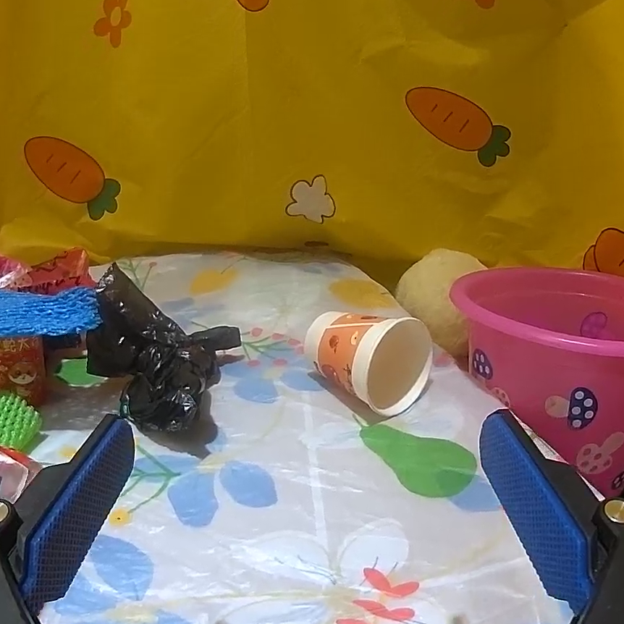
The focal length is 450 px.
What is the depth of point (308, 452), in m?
0.28
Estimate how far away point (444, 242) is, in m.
0.65
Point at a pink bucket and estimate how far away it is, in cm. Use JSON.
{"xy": [581, 352], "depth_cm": 24.5}
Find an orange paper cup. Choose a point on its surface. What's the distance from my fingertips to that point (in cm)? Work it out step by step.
Where the fingertips would meet: pixel (306, 422), depth ≈ 12.9 cm
Orange paper cup: pixel (380, 360), depth ≈ 29.9 cm
Forward = object depth - fingertip depth = 29.9 - 12.9 = 17.0 cm
Right of the fingertips ≈ 5.2 cm
Down from the fingertips ≈ 0.5 cm
Total distance = √(forward² + right² + down²) = √(17.0² + 5.2² + 0.5²) = 17.8 cm
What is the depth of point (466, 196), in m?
0.64
